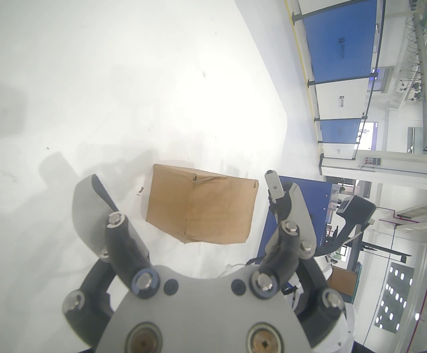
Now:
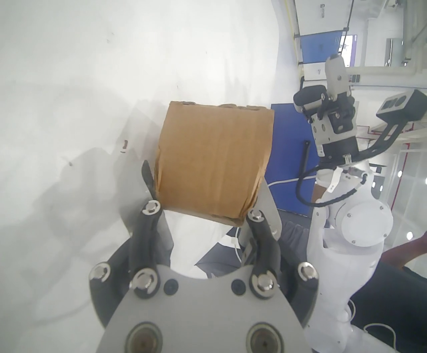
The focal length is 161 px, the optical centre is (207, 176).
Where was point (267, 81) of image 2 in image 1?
[272, 157]
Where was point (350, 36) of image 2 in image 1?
[371, 123]
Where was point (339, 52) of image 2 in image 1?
[358, 136]
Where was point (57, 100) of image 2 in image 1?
[110, 158]
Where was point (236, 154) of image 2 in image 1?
[206, 211]
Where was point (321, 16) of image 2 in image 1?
[340, 106]
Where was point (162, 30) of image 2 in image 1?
[184, 125]
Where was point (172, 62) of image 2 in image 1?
[187, 143]
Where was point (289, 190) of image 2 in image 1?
hidden
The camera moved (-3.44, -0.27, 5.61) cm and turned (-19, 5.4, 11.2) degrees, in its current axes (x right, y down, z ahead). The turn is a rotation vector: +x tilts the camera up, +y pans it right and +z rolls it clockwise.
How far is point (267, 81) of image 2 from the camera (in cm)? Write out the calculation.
Match in image 1: (272, 157)
Lens distortion: small
Corrected for the turn = (272, 157) rotated by (19, -5.4, -11.2) degrees = (250, 88)
Disparity in x = 250 - 267 = -17 px
Pixels from centre = 250 - 207 = 43 px
Depth = (focal length × move right - pixels from centre × move ahead) / disparity = (161 × (-3.44) - 43 × 5.61) / (-17) = (-553.84 - 241.23) / (-17) = -795.07 / (-17) = 46.8 cm
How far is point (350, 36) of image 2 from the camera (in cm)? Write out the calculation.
Match in image 1: (371, 123)
Lens distortion: too large to triangulate
Depth ≈ 412.3 cm
